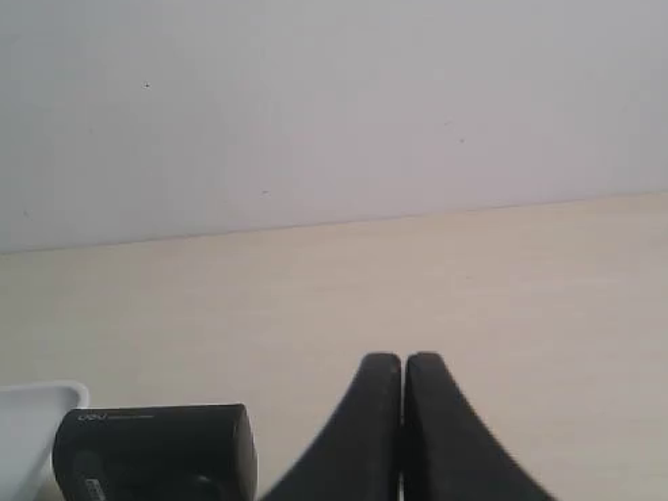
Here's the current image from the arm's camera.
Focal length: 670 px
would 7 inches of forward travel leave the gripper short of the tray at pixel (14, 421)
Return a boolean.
True

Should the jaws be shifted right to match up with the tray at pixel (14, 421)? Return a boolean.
False

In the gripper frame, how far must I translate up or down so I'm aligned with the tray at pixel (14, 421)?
Down: 8.6 inches

